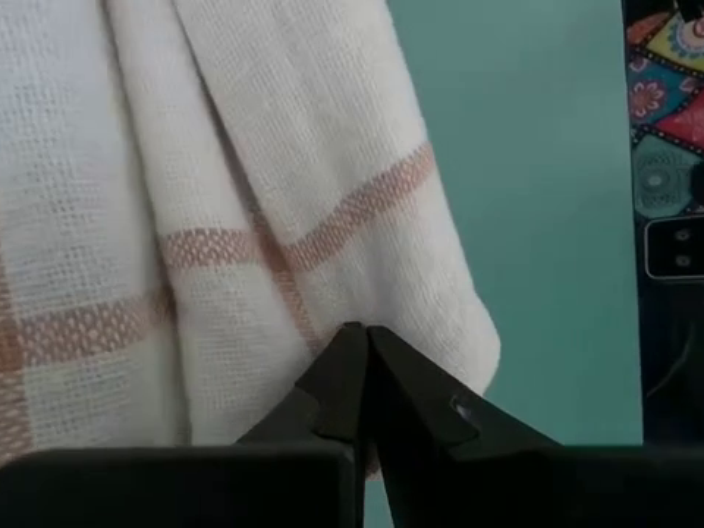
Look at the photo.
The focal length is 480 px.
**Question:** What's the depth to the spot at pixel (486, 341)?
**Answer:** I'd estimate 11.0 centimetres.

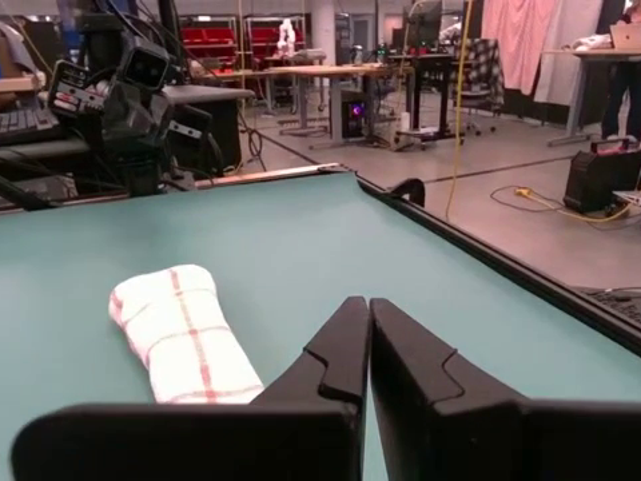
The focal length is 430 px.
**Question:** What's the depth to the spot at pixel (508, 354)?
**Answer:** I'd estimate 37.8 centimetres.

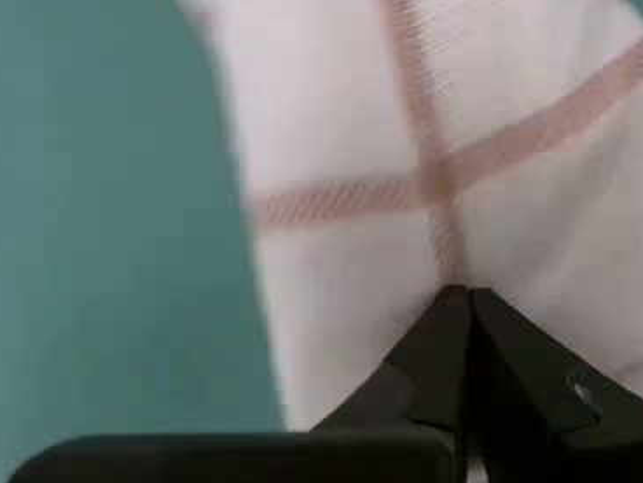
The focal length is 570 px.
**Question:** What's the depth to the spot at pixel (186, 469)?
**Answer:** I'd estimate 3.8 centimetres.

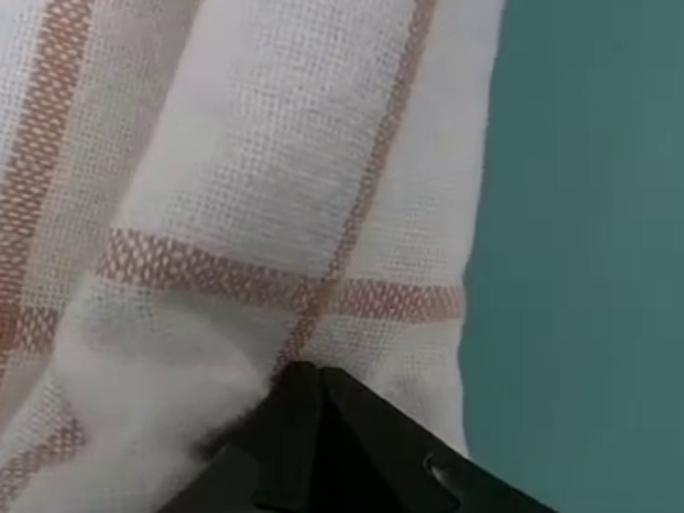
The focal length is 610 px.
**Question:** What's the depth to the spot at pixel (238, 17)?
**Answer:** I'd estimate 9.6 centimetres.

